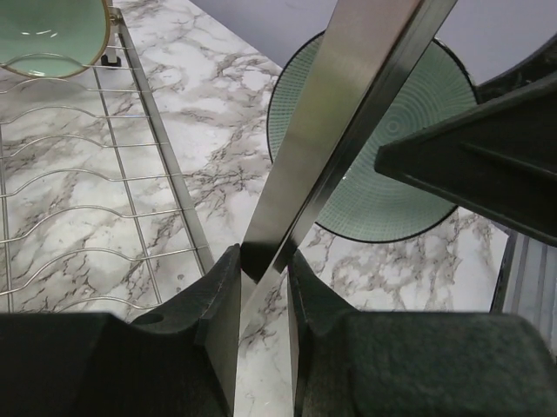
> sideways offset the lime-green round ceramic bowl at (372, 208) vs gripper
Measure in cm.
5.5 cm right
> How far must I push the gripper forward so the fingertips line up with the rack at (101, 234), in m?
0.096 m
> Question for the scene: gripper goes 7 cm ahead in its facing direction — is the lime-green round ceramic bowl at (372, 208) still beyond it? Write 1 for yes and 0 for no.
0
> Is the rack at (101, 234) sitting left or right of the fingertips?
left
